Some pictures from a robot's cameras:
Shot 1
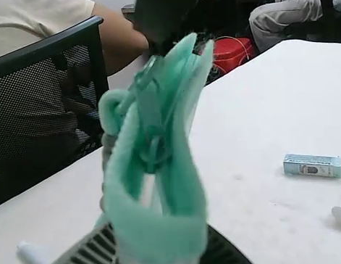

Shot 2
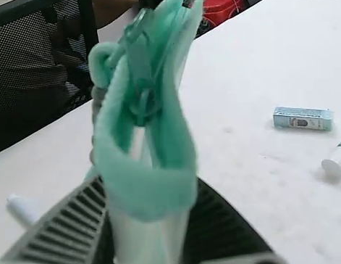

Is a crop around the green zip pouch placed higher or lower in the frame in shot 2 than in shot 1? higher
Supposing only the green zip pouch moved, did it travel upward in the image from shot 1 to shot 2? yes
